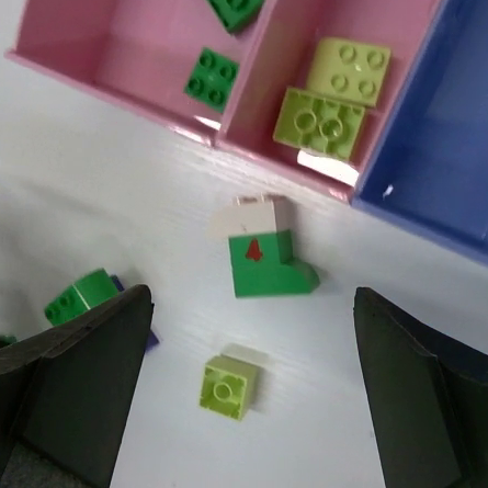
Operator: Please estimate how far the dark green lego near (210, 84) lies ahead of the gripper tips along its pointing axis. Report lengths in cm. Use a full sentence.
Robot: Along the tool axis, the dark green lego near (210, 84) sits beyond the tool tip by 16.8 centimetres.
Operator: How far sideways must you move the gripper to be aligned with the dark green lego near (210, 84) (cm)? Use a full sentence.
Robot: With respect to the gripper tips, the lateral displacement of the dark green lego near (210, 84) is 3.2 centimetres to the left.
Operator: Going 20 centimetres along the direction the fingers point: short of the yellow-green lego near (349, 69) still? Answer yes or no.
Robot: no
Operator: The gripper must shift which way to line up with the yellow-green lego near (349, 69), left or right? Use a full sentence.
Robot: To grasp the yellow-green lego near (349, 69), the jaws have to slide right.
